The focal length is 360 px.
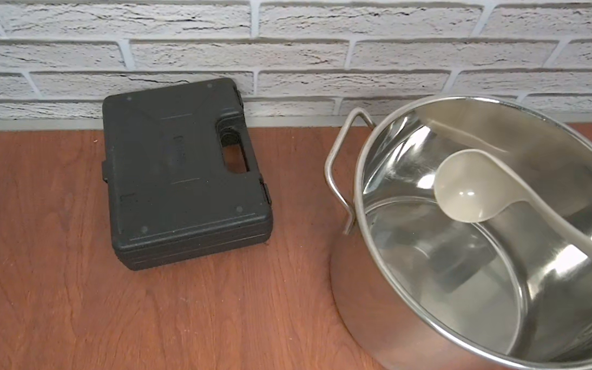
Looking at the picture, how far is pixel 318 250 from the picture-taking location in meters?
0.47

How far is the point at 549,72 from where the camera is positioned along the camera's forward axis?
1.985ft

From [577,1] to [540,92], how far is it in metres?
0.14

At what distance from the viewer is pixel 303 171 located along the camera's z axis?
54.2 centimetres

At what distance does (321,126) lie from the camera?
598mm

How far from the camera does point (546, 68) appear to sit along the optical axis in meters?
0.60

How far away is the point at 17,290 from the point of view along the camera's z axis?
0.41 meters

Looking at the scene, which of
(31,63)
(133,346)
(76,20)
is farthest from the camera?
(31,63)

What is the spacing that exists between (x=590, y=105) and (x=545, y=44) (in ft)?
0.60

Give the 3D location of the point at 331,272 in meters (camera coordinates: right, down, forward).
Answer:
(0.042, 0.104, 0.443)

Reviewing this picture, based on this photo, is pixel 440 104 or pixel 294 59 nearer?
pixel 440 104

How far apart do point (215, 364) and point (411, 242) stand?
0.29 metres

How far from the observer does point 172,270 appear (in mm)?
440

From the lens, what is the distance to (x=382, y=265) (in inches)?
11.40

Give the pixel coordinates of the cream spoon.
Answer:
[466, 188]

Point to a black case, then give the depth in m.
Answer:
(181, 171), 0.444 m

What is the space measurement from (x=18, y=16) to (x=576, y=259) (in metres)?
0.70

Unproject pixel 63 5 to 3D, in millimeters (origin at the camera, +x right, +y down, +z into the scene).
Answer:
(-281, -199, 449)

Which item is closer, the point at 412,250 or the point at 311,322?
the point at 311,322
